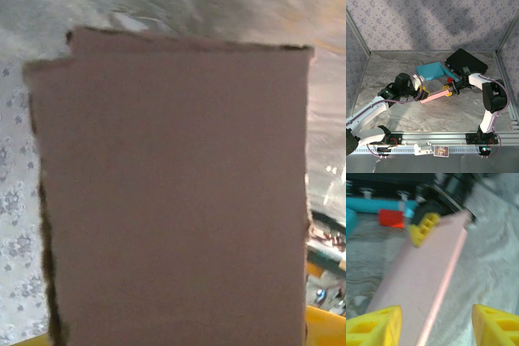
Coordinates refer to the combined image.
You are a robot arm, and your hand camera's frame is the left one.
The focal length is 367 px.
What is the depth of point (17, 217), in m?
0.69
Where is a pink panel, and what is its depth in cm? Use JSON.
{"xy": [177, 207], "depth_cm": 5.4}
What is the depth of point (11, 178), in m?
0.68
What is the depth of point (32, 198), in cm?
70.0
